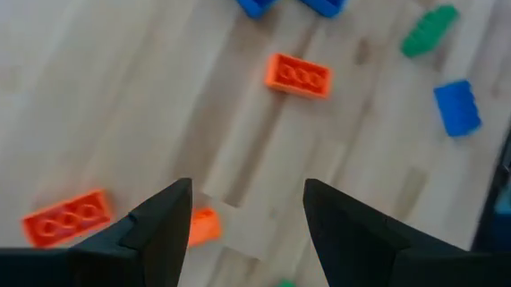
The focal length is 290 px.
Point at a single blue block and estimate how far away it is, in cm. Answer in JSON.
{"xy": [456, 107], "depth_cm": 34.8}
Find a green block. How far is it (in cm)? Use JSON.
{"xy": [430, 30], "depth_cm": 32.8}
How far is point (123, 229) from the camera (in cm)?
6.6
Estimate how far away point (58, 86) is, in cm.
25.5
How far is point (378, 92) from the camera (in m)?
0.343
